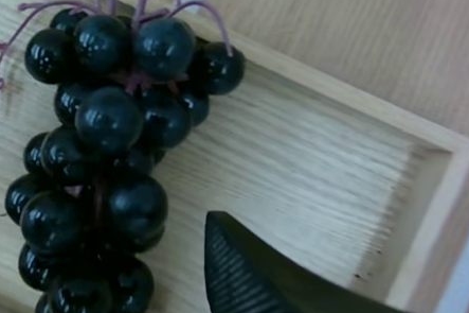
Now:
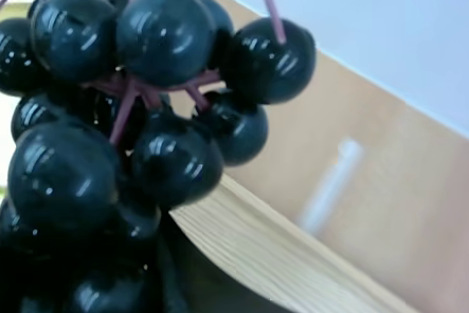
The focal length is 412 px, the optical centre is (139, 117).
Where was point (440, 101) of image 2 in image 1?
out of view
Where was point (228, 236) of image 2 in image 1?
out of view
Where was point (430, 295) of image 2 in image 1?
[307, 8]
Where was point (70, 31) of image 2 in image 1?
moved
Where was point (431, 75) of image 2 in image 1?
out of view
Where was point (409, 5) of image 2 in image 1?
out of view
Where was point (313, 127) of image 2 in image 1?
out of view
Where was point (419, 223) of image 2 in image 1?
out of view
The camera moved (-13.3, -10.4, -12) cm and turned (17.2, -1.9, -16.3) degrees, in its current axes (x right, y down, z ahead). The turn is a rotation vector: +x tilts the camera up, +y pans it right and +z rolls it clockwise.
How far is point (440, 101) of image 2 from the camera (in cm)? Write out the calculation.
Match in image 1: out of view, so can't triangulate
Depth by eye ≈ 32.3 cm
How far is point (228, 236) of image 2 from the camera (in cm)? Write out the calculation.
Match in image 1: out of view, so can't triangulate
Depth by eye ≈ 32.0 cm
